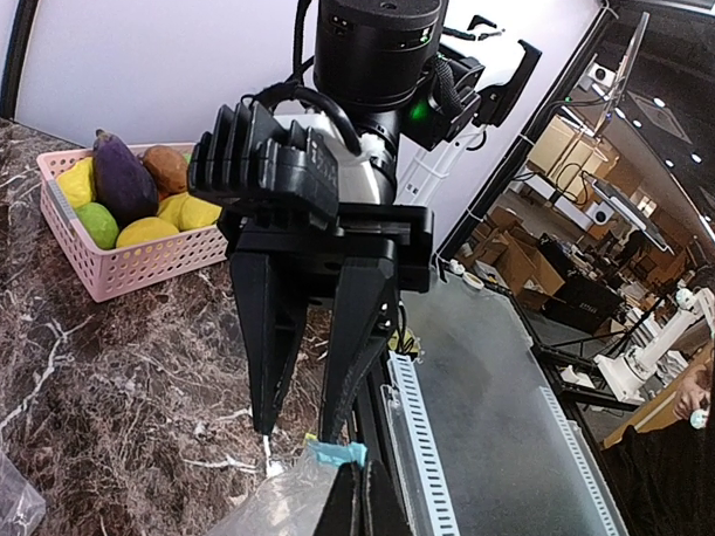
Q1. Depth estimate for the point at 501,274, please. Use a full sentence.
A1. The camera's distance to the point at 501,274 comes out to 3407 mm.

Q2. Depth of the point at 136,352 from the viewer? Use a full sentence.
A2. The point at 136,352 has a depth from the camera of 370 mm.

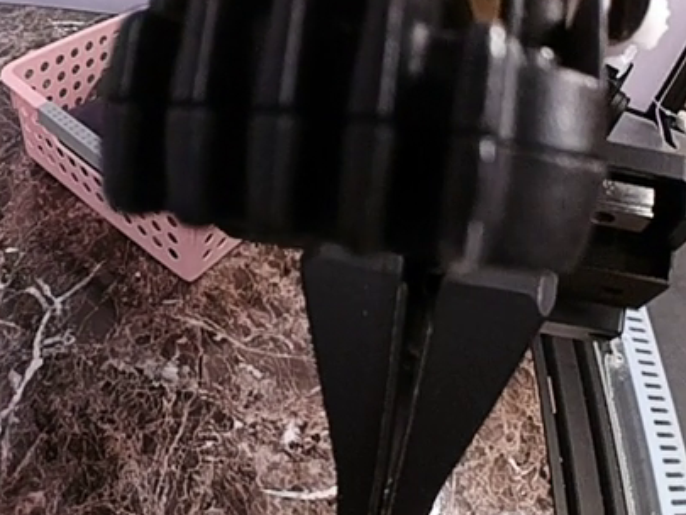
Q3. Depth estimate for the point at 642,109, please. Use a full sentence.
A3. The camera's distance to the point at 642,109 comes out to 727 mm.

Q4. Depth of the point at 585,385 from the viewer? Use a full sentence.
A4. The point at 585,385 has a depth from the camera of 398 mm.

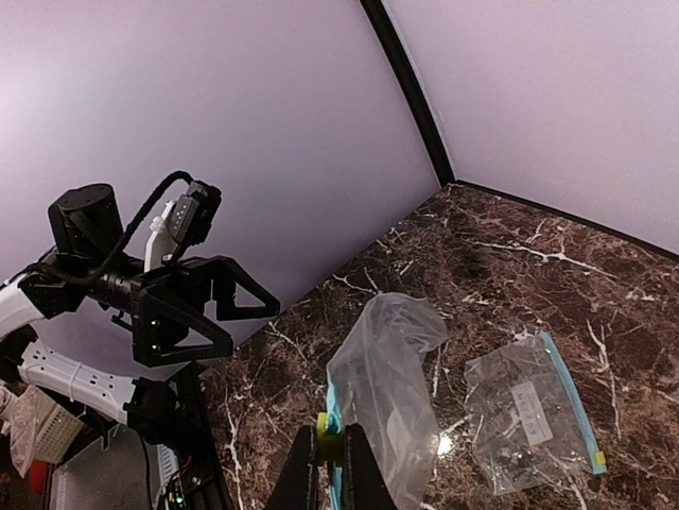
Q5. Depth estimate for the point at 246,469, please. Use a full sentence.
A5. The camera's distance to the point at 246,469 comes out to 466 mm.

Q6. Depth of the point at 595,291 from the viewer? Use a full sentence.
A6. The point at 595,291 has a depth from the camera of 413 mm.

